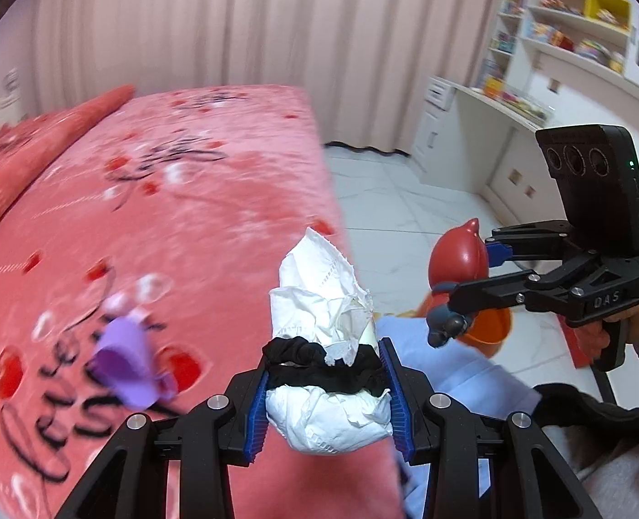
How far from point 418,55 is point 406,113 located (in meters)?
0.47

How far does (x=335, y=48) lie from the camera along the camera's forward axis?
139.7cm

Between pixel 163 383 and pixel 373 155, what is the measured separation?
79.58 inches

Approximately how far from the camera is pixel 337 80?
1.56m

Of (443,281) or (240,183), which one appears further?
(240,183)

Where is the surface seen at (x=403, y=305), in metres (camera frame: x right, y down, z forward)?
(0.310, 0.168, 0.999)

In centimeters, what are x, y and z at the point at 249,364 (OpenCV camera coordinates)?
(-7.0, 10.2, 25.7)

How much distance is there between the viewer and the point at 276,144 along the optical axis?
2.121 ft

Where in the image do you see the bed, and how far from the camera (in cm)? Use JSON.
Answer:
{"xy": [192, 226], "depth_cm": 39.7}

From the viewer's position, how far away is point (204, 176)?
0.51m

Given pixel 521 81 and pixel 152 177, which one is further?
pixel 521 81

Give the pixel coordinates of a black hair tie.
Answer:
[320, 370]

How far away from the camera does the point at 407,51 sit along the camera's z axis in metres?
1.41

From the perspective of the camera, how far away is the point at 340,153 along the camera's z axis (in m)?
1.89

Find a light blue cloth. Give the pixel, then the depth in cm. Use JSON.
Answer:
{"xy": [456, 370], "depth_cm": 27.0}

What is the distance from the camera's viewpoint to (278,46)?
52.06 inches

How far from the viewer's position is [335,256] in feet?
0.41

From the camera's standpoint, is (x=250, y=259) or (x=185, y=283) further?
(x=250, y=259)

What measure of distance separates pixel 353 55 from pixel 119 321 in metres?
1.88

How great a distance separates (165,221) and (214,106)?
75.3 centimetres
